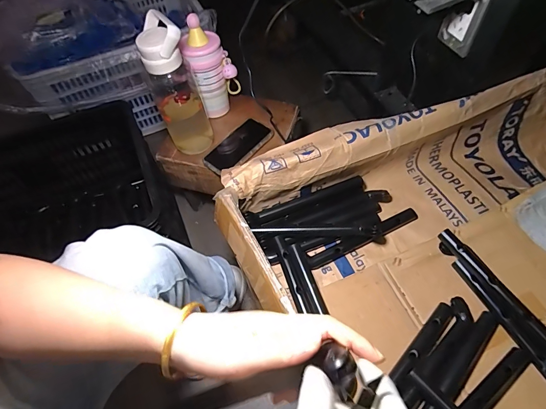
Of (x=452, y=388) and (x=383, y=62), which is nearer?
(x=452, y=388)

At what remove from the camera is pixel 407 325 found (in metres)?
0.54

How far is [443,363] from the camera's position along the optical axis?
50.2 centimetres

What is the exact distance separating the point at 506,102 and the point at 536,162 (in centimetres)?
18.1

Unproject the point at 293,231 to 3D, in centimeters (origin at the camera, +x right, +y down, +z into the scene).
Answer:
(3.8, 5.0, 62.3)

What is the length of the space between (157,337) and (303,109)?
1027mm

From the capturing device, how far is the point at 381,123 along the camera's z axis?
617 mm

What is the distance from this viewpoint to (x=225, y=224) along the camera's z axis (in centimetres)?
54.9

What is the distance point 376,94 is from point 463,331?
608mm

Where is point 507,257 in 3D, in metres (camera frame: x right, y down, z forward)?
(0.400, 0.091, 0.585)

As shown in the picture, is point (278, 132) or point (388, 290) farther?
point (278, 132)

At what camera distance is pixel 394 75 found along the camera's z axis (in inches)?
33.57

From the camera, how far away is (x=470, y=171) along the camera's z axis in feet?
2.37

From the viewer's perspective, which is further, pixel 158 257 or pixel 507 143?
pixel 507 143

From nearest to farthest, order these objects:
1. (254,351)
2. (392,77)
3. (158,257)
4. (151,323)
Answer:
(254,351), (151,323), (158,257), (392,77)

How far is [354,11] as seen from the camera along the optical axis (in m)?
1.43

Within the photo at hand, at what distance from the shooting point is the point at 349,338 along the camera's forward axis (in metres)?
0.26

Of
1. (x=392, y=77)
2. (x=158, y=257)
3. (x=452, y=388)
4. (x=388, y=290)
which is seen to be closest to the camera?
(x=158, y=257)

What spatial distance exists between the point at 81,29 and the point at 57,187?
398mm

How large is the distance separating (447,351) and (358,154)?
0.34 m

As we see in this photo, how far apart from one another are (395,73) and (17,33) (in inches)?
35.19

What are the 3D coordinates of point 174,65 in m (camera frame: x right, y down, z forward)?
(-0.170, -0.241, 0.593)

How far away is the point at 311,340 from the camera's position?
250mm
